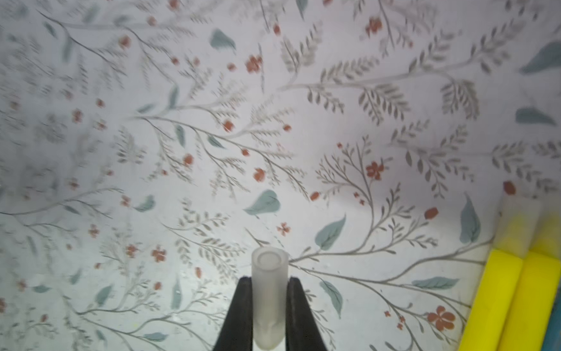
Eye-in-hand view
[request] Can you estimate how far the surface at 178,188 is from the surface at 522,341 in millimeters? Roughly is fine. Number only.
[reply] 277
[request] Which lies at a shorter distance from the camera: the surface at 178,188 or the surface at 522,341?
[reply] surface at 522,341
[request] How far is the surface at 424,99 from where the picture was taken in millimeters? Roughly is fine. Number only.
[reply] 173
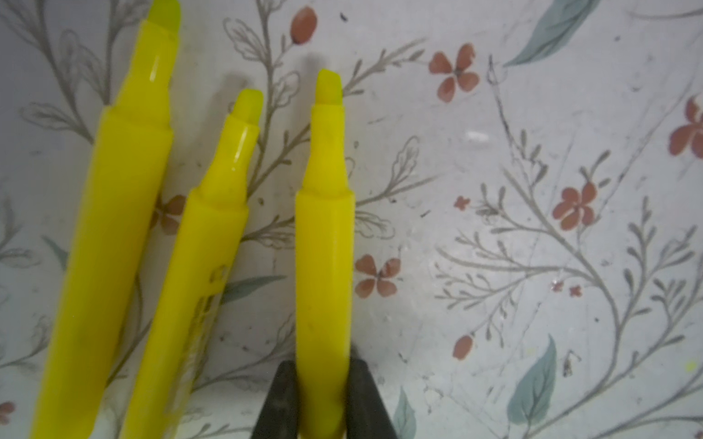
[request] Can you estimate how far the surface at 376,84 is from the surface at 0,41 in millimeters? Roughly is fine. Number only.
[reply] 88
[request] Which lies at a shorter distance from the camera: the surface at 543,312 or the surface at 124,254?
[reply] surface at 124,254
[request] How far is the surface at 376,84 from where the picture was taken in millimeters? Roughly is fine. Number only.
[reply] 73
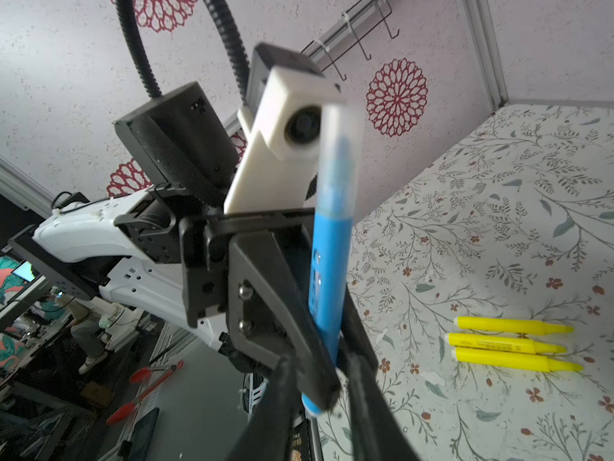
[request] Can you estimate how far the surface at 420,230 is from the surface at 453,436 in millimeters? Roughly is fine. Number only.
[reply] 334
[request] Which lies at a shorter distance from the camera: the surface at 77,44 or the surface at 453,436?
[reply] surface at 453,436
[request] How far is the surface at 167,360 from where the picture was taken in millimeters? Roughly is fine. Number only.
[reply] 853
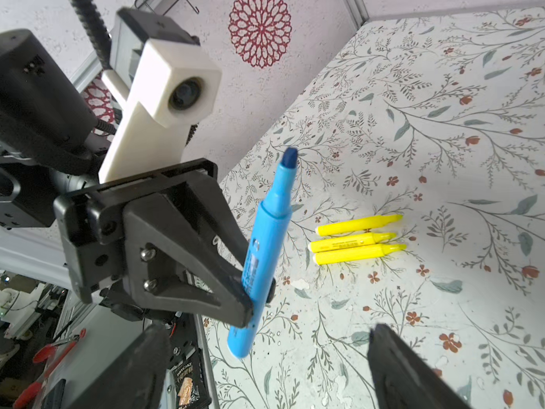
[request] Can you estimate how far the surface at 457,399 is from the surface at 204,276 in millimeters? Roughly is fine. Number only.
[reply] 97
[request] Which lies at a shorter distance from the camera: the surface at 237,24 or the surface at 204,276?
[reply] surface at 204,276
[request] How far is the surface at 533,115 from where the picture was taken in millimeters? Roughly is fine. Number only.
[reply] 313
